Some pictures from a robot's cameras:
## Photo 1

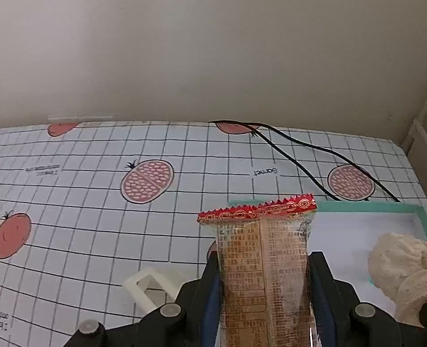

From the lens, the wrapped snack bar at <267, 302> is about 9.4 centimeters away.
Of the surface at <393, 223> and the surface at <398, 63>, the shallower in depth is the surface at <393, 223>.
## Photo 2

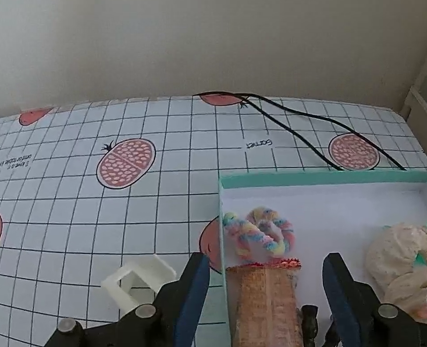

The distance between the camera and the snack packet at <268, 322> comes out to 14.1 centimeters.
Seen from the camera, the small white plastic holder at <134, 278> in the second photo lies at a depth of 18.4 centimeters.
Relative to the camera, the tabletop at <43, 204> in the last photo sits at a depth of 24.6 centimeters.
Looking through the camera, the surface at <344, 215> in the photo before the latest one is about 26.6 centimeters away.
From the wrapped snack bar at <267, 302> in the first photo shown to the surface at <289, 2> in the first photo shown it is 38.9 centimeters.
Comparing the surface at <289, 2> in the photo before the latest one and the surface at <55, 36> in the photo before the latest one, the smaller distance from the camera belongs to the surface at <289, 2> in the photo before the latest one.
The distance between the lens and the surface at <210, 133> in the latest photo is 30.4 centimeters.
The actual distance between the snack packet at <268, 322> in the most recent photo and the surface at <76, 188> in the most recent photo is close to 22.2 centimeters.
